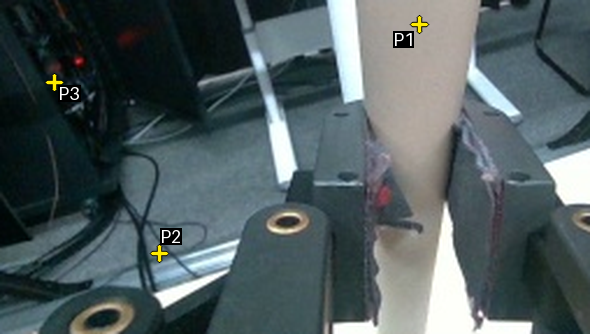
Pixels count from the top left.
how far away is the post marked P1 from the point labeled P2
~1.44 m.
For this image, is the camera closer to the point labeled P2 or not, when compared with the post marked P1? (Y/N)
N.
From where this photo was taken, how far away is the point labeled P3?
~1.54 m.
